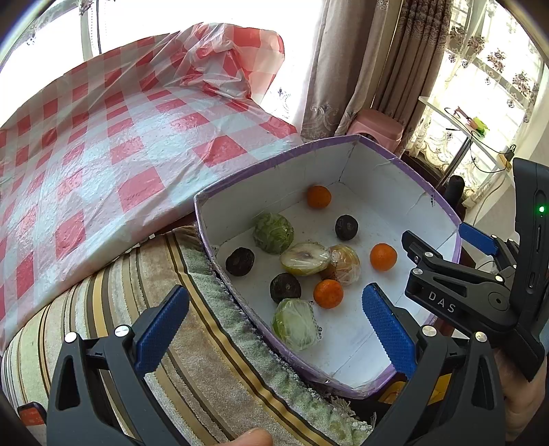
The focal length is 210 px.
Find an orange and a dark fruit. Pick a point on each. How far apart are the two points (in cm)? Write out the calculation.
Orange: pixel (328, 291), depth ≈ 24.6 cm
Dark fruit: pixel (239, 263), depth ≈ 26.5 cm
Offset in the image plane ≈ 11.6 cm
Depth offset = 26.5 - 24.6 = 1.9 cm
Distance = sqrt(offset in the image plane^2 + depth offset^2) = sqrt(11.6^2 + 1.9^2) = 11.8 cm
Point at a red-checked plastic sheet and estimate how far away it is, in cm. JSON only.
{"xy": [109, 154], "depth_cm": 24.4}
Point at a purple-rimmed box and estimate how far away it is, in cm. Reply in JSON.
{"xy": [370, 185], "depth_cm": 36.2}
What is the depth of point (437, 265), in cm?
11.3
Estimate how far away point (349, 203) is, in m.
0.380
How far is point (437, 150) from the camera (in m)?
1.265
